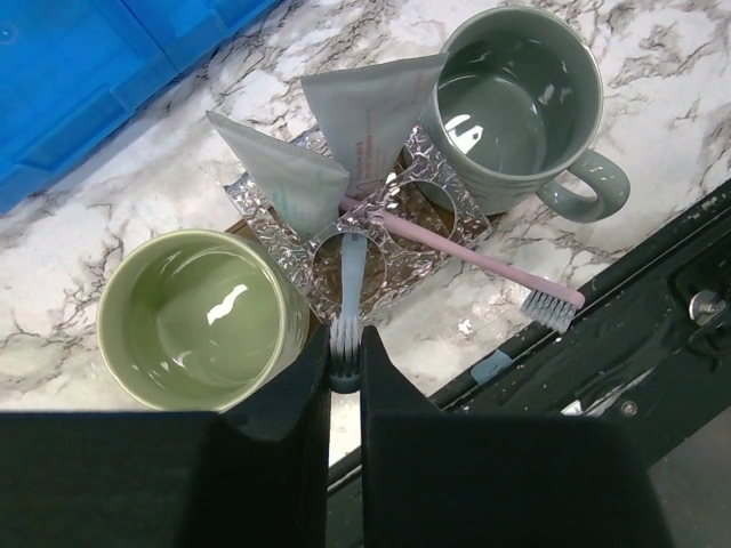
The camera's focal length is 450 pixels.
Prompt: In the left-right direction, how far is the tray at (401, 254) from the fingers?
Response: 2.3 centimeters to the right.

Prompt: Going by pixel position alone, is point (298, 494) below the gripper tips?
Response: Yes.

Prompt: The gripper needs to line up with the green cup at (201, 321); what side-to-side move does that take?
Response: 10.4 centimeters to the left.

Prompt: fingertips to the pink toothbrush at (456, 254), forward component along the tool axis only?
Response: Roughly 6.6 centimeters.

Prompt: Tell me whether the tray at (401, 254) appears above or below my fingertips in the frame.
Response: Above.

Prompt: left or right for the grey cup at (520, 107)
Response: Right.

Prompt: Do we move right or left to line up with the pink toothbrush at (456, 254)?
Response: Right.

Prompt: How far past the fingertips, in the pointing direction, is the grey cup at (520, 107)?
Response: Roughly 20.4 centimeters.

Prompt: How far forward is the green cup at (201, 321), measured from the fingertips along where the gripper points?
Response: Roughly 8.7 centimeters.

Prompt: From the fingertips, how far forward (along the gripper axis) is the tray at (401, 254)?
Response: Roughly 7.6 centimeters.

